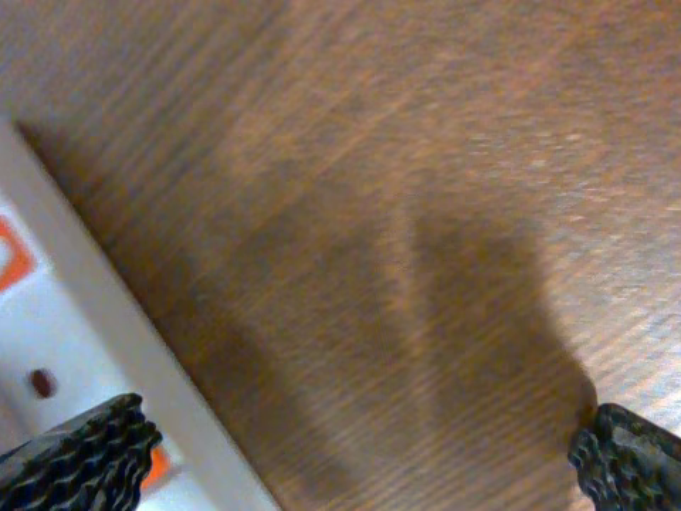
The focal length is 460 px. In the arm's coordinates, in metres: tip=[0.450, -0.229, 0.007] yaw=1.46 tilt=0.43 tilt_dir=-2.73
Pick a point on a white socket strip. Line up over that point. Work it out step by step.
White socket strip: at (29, 307)
Where the gripper would land: (382, 398)
Gap right in the picture ≈ -0.075 m
Gap up in the picture ≈ 0.022 m
Picture right, in the arm's axes = (cos(yaw), sin(yaw)) = (cos(1.46), sin(1.46)) = (0.111, 0.994)
Picture up, in the arm's axes = (-sin(yaw), cos(yaw)) = (-0.994, 0.111)
Move = gap right * picture right + gap up * picture up = -0.075 * (0.111, 0.994) + 0.022 * (-0.994, 0.111) = (-0.030, -0.072) m
Target = tip + move = (0.450, -0.229) + (-0.030, -0.072) = (0.420, -0.301) m
Length of the move = sqrt((-0.030)^2 + (-0.072)^2) = 0.078 m
Lined up before moving (within 0.02 m)? 0.078 >= 0.02, so no
